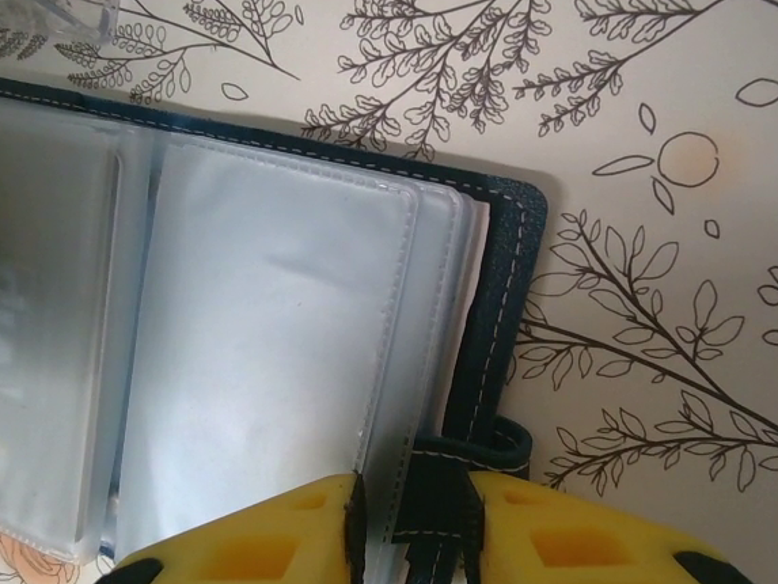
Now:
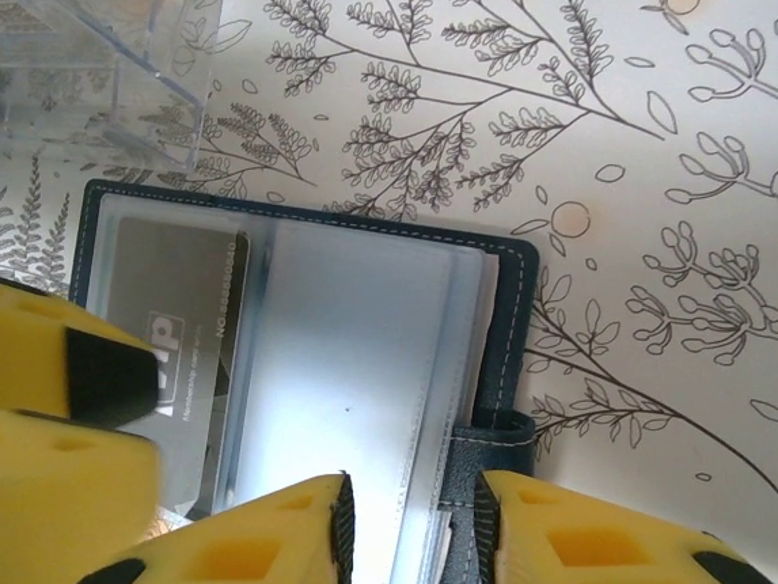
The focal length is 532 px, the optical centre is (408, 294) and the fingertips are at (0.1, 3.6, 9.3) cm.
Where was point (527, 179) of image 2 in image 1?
[627, 93]
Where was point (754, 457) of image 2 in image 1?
out of view
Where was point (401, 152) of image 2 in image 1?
[432, 36]
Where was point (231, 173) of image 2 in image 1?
[168, 50]
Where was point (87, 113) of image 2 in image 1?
out of view
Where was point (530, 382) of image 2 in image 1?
[600, 389]
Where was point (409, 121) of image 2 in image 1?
out of view
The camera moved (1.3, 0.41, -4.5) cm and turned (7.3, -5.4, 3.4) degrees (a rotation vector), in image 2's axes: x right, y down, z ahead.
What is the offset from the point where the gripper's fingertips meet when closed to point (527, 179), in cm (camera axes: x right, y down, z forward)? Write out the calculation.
In image 1: (627, 93)
Lens distortion: small
Corrected for the turn = (627, 93) rotated by (-7.3, 5.4, -3.4) degrees = (667, 147)
Parallax in x = 667 - 527 = 140 px
Pixels from centre = 667 - 408 = 259 px
Depth = (focal length × move right - pixels from centre × move ahead) / parallax = (532 × 1.3 - 259 × (-4.5)) / 140 = (691.6 - (-1165.5)) / 140 = 1857.1 / 140 = 13.3 cm
Right of the camera = (x - centre x) × depth / focal length = (527 - 408) × 13.3 / 532 = 3.0 cm
Down from the camera = (y - centre y) × depth / focal length = (179 - 294) × 13.3 / 532 = -2.9 cm
From the fingertips = (right, down, depth) - fingertips = (3.0, -2.9, 13.3) - (0.1, 3.6, 9.3) = (2.9, -6.5, 4.0) cm
Would the fingertips close on that exact spot? no
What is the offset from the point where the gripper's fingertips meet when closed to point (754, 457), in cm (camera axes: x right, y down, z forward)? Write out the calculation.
In image 1: out of view, so can't triangulate
Depth by eye ≈ 11.2 cm
Right of the camera = (x - centre x) × depth / focal length = (754 - 408) × 11.2 / 532 = 7.3 cm
Down from the camera = (y - centre y) × depth / focal length = (457 - 294) × 11.2 / 532 = 3.4 cm
From the fingertips = (right, down, depth) - fingertips = (7.3, 3.4, 11.2) - (0.1, 3.6, 9.3) = (7.2, -0.2, 1.9) cm
Would the fingertips close on that exact spot? no
